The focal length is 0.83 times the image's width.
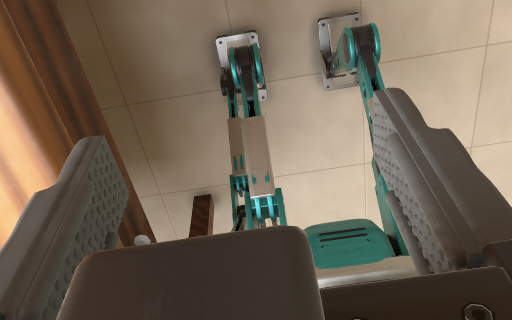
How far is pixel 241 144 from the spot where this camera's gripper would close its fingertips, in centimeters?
88.0

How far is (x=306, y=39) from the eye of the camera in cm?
118.2

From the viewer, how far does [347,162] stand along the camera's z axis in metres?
1.43

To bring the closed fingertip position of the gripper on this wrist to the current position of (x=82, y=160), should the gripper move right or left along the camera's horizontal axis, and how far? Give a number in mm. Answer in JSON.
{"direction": "left", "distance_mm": 52}

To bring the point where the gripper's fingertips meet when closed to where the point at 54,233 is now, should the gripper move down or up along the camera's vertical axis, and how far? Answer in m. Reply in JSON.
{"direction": "down", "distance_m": 0.025}

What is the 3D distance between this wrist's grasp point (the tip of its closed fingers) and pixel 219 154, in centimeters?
123.9

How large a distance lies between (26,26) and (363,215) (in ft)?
4.29

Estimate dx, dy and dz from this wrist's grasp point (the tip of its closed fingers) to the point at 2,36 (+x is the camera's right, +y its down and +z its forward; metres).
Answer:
(-0.229, -0.108, 0.237)

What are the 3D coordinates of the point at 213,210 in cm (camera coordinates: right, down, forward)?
(-14.7, 17.5, 148.5)

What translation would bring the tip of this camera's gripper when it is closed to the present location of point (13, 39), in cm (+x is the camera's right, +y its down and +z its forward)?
(-22.8, -11.0, 25.4)

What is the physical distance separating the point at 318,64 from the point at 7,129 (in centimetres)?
93.8

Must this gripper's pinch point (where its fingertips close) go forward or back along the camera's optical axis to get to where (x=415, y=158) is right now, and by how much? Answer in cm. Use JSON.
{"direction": "back", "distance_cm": 4.5}

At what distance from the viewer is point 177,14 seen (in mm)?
1131

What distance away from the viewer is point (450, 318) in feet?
0.21

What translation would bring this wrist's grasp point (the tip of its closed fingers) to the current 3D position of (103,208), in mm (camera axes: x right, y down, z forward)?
(-46, 22, -15)

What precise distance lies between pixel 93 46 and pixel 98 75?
0.279ft

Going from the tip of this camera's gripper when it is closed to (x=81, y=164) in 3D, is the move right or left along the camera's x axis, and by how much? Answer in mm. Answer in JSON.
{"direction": "left", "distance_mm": 51}

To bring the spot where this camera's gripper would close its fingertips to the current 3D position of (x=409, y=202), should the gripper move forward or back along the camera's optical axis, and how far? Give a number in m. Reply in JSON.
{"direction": "back", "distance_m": 0.038}

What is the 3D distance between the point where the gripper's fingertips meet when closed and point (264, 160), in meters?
0.49

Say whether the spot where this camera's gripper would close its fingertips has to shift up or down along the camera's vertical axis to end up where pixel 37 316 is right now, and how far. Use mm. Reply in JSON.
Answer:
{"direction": "down", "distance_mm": 40}
